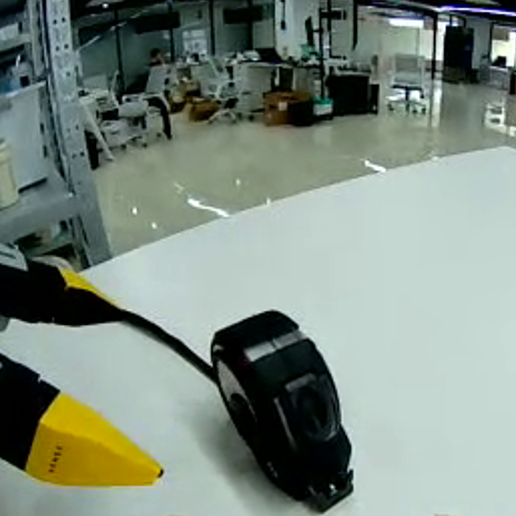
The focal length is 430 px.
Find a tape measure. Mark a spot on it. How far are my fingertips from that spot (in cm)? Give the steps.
Where the fingertips would meet: at (326, 515), depth: about 12.5 cm
Tape measure: at (288, 402), depth: about 20.2 cm
Ahead = object depth - fingertip depth = 20.2 - 12.5 = 7.7 cm
Right of the fingertips: about -1.6 cm
Down from the fingertips: about -2.3 cm
Straight-line distance = sqrt(ahead^2 + right^2 + down^2) = sqrt(7.7^2 + (-1.6)^2 + (-2.3)^2) = 8.2 cm
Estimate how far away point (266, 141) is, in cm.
384.2
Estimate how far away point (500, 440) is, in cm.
25.6
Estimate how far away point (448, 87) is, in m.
5.12
